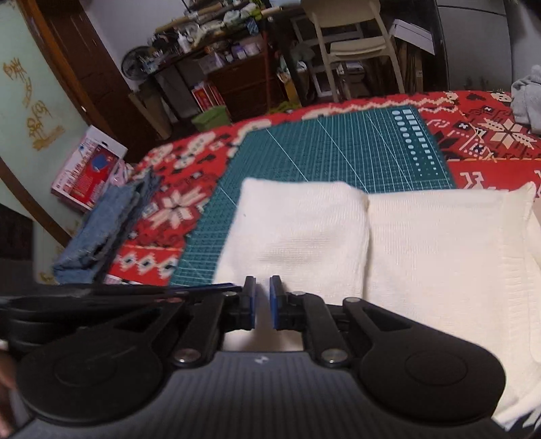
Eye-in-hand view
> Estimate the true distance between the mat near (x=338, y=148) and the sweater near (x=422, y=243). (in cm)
18.5 cm
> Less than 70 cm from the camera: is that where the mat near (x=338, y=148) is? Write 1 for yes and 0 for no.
1
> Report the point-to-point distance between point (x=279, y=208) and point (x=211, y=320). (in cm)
13.4 cm
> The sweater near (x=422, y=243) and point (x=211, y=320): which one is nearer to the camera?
point (x=211, y=320)
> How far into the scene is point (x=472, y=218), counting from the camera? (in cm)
14.9 cm
